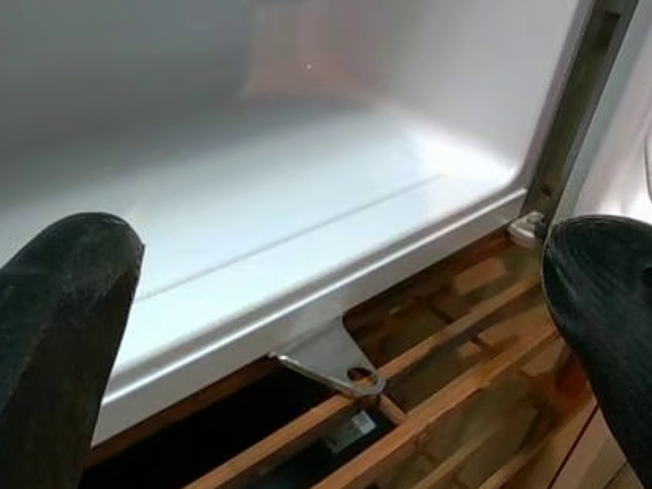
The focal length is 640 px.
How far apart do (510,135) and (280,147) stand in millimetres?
139

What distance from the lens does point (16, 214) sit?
30.2 centimetres

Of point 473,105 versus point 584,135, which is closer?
point 584,135

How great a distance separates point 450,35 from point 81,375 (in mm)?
362

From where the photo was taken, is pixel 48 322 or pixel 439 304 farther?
pixel 439 304

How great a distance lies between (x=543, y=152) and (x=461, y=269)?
3.37 inches

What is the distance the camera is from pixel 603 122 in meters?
0.293

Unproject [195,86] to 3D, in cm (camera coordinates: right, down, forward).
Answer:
(-8.7, -10.5, 41.5)

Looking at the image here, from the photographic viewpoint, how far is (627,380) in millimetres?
83

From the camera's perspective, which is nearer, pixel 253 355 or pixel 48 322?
pixel 48 322

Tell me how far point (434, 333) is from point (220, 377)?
5.03 inches

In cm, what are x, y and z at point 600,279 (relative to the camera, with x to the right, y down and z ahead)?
(3.6, 0.4, 8.8)

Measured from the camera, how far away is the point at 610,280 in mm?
86

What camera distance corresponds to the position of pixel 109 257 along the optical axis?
0.084m

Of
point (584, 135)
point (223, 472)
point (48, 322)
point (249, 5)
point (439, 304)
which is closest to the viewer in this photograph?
point (48, 322)

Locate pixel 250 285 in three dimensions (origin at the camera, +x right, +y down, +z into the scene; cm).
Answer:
(-3.4, 1.8, 28.5)

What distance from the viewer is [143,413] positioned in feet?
0.813

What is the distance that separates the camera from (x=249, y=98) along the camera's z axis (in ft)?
1.405

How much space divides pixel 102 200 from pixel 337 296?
12.9 cm

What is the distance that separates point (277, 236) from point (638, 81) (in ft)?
0.570

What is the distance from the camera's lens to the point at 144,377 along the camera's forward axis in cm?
24.3

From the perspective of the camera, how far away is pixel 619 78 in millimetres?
280

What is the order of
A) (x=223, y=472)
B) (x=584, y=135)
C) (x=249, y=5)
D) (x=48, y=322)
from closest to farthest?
1. (x=48, y=322)
2. (x=223, y=472)
3. (x=584, y=135)
4. (x=249, y=5)
